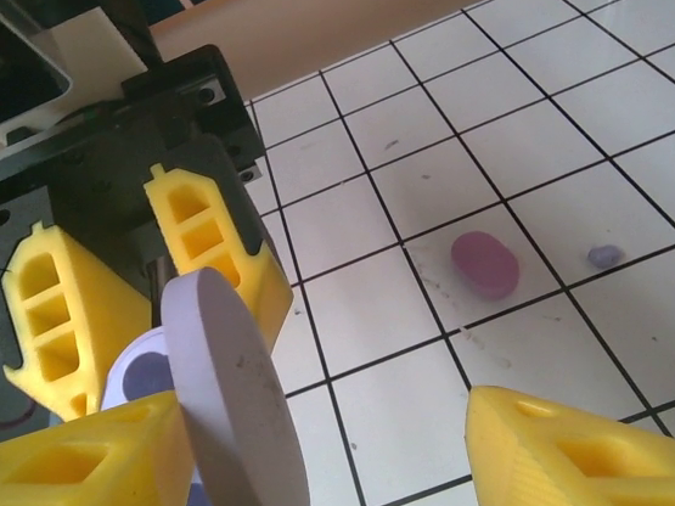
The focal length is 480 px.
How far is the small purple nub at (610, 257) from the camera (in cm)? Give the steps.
Actual size ~ 2.7 cm
Edges: (588, 257), (623, 257)
Apparent size = 623 - 588 = 35 px
Distance = focal length * actual size / apparent size = 480 * 2.7 / 35 = 37.0 cm
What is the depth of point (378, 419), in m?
0.359
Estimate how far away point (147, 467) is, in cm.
7.0
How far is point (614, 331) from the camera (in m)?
0.344
